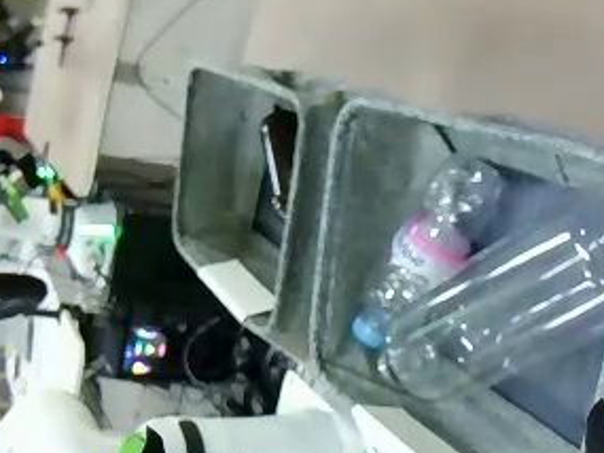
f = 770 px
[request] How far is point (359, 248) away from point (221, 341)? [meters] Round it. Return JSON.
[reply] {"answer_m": 1.78}
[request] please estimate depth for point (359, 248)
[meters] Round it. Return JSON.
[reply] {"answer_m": 0.57}
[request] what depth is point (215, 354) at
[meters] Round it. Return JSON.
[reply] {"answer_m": 2.31}
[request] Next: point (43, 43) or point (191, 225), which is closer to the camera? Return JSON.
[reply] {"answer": "point (191, 225)"}
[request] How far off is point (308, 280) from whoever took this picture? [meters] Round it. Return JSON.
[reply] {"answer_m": 0.63}
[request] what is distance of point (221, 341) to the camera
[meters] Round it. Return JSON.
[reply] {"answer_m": 2.30}
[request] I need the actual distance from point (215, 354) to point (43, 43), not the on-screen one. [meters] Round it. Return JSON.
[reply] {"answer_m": 1.09}
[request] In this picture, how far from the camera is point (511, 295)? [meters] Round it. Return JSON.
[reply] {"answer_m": 0.50}
